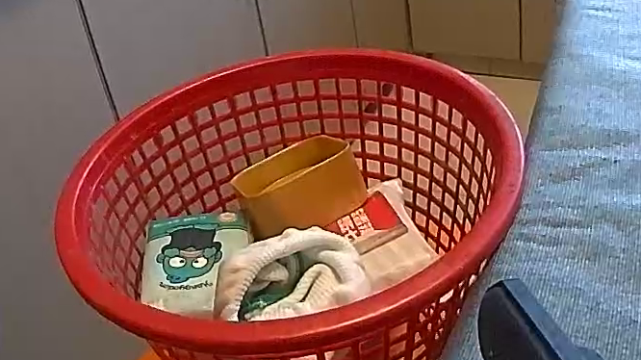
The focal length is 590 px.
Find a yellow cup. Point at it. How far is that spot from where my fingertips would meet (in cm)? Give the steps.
Where the fingertips would meet: at (237, 268), depth ≈ 13.1 cm
Yellow cup: at (299, 190), depth ≈ 29.8 cm
Forward = object depth − fingertip depth = 29.8 − 13.1 = 16.7 cm
Right of the fingertips ≈ 3.1 cm
Down from the fingertips ≈ 0.4 cm
Straight-line distance = √(forward² + right² + down²) = √(16.7² + 3.1² + 0.4²) = 17.0 cm
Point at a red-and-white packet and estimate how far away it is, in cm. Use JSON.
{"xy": [381, 234], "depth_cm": 26.1}
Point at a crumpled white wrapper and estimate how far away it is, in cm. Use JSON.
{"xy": [292, 281], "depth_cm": 23.3}
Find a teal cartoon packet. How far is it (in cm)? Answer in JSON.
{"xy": [185, 262], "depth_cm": 28.5}
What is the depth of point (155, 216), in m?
0.33
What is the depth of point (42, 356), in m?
0.77
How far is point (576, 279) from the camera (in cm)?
16.4
